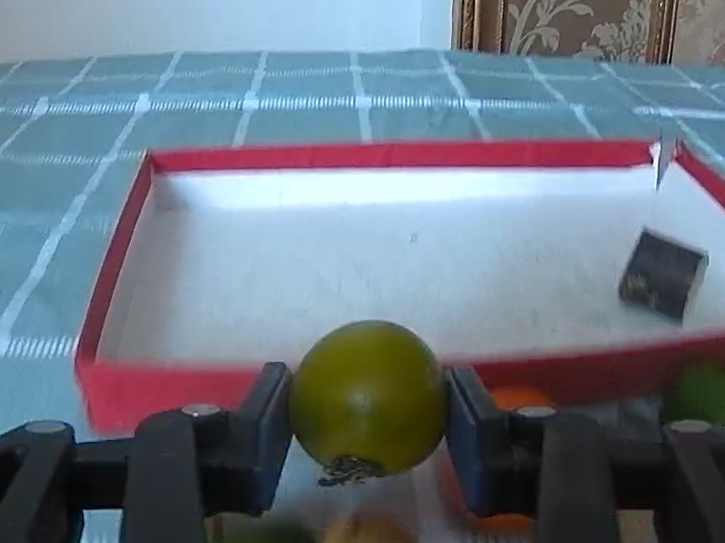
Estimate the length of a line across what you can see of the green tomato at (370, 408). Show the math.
True size ~ 3.2 cm
Edge pixels: (353, 322), (384, 476)
Apparent size = sqrt((384 - 353)**2 + (476 - 322)**2) = 157 px
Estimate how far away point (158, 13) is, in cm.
86.6
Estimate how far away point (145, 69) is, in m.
0.66
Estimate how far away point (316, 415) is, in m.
0.13
